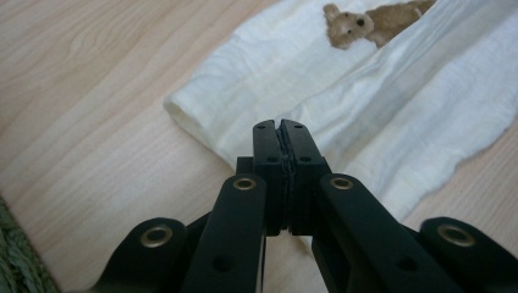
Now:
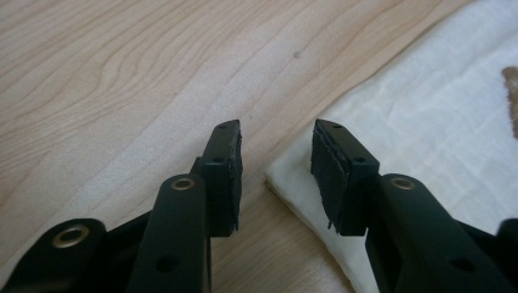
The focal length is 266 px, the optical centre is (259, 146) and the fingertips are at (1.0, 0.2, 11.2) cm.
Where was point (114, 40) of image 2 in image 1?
[78, 25]
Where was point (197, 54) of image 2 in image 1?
[139, 28]
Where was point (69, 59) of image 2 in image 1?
[46, 39]
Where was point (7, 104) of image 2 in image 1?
[4, 70]
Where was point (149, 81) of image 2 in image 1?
[104, 48]
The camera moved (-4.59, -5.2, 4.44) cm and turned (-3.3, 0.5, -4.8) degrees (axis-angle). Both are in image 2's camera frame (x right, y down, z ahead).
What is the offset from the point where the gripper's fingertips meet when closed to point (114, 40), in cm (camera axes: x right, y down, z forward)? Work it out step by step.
In image 1: (78, 25)
Lens distortion: small
Without the rotation = (78, 25) rotated by (3.3, -0.5, 4.8) degrees = (81, -10)
Shift in y = -10 - 40 = -50 px
Pixels from centre = -10 - 146 = -156 px
Depth = (focal length * move down - pixels from centre * move ahead) / shift = (266 * (-5.2) - (-156) * 4.44) / (-50) = (-1383.2 - (-692.64)) / (-50) = -690.56 / (-50) = 13.8 cm
Right of the camera = (x - centre x) * depth / focal length = (114 - 259) * 13.8 / 266 = -7.5 cm
Down from the camera = (y - centre y) * depth / focal length = (40 - 146) * 13.8 / 266 = -5.5 cm
Offset = (right, down, depth) - fingertips = (-7.5, -5.5, 13.8) - (1.0, 0.2, 11.2) = (-8.5, -5.7, 2.6) cm
Between the fingers? no
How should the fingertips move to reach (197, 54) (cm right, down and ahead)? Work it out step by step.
In image 1: (139, 28)
Lens distortion: small
Without the rotation = (139, 28) rotated by (3.3, -0.5, 4.8) degrees = (144, -2)
Shift in y = -2 - 54 = -56 px
Pixels from centre = -2 - 146 = -148 px
Depth = (focal length * move down - pixels from centre * move ahead) / shift = (266 * (-5.2) - (-148) * 4.44) / (-56) = (-1383.2 - (-657.12)) / (-56) = -726.08 / (-56) = 13.0 cm
Right of the camera = (x - centre x) * depth / focal length = (197 - 259) * 13.0 / 266 = -3.0 cm
Down from the camera = (y - centre y) * depth / focal length = (54 - 146) * 13.0 / 266 = -4.5 cm
Offset = (right, down, depth) - fingertips = (-3.0, -4.5, 13.0) - (1.0, 0.2, 11.2) = (-4.0, -4.7, 1.8) cm
Between the fingers? no
